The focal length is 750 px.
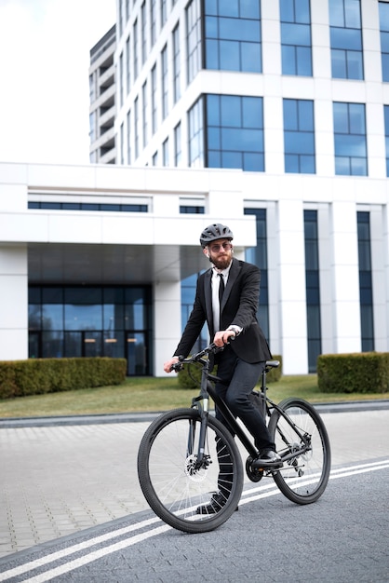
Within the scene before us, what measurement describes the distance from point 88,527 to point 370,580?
2.47 m

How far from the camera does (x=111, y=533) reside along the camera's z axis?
5414mm

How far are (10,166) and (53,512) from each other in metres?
20.3

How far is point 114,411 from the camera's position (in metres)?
17.3

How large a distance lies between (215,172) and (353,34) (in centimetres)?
1561

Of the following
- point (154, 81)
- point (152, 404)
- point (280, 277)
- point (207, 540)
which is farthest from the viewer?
point (154, 81)

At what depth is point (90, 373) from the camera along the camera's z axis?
26.2 metres

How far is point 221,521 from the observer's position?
536 cm

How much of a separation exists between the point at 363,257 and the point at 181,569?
3465 cm

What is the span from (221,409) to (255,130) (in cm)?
3174

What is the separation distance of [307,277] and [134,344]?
9.20 m

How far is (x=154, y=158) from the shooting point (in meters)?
45.7

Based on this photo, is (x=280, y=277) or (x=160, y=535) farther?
(x=280, y=277)

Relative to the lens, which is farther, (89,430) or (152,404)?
(152,404)

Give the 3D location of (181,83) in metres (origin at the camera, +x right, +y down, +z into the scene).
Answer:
(-0.71, -10.97, 39.47)

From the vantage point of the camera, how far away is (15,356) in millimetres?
25250

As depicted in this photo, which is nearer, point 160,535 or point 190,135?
point 160,535

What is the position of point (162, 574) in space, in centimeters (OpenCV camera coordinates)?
(-18, 162, 430)

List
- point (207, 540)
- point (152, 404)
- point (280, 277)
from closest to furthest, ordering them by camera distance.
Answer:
point (207, 540)
point (152, 404)
point (280, 277)

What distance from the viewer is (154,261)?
1119 inches

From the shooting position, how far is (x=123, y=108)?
177ft

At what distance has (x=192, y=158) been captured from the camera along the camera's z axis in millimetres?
38094

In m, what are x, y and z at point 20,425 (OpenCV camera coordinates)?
(-3.45, 2.64, 14.80)
